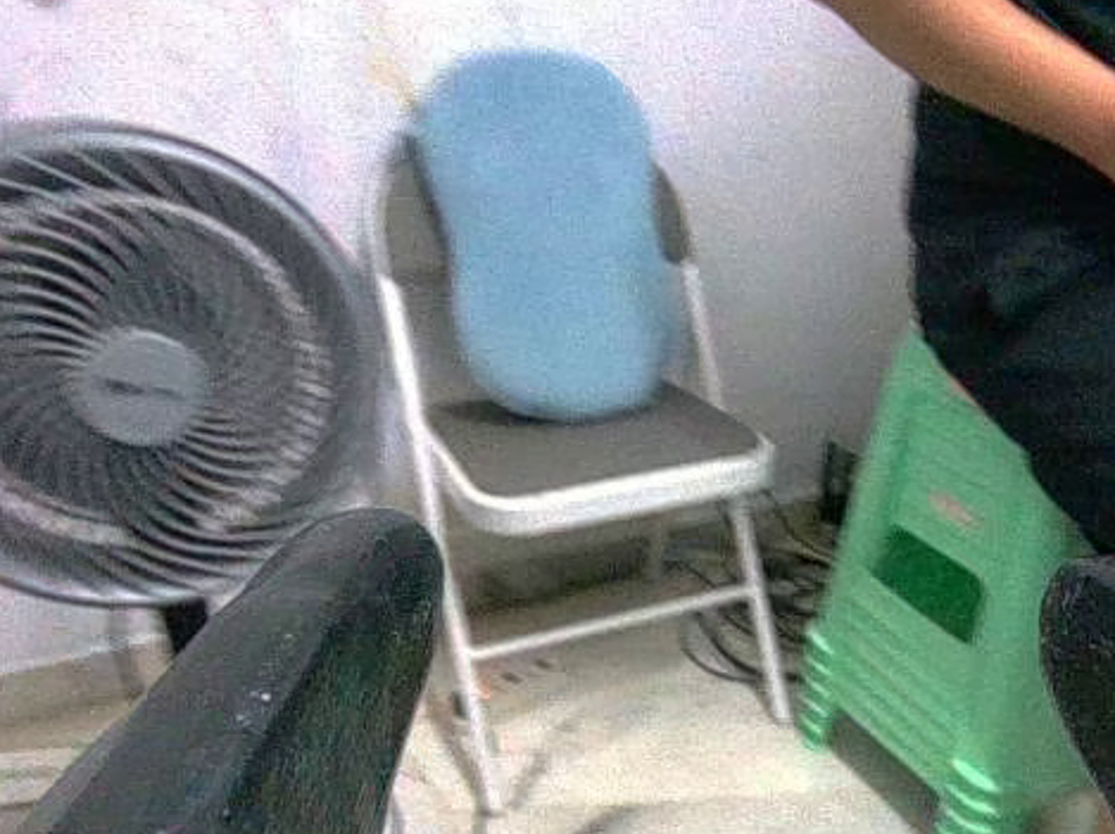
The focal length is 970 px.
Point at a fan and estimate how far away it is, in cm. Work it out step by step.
Pixel: (148, 352)
Opposite edges: (148, 131), (148, 604)
Size in the image = 604 − 131 = 473 px
Physical size ≈ 25.0 cm
Distance from the camera = focal length × physical size ÷ size in the image = 970 × 25.0 ÷ 473 = 51.3 cm
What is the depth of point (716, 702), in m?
1.27
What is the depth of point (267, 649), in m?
0.07
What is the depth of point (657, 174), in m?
1.18
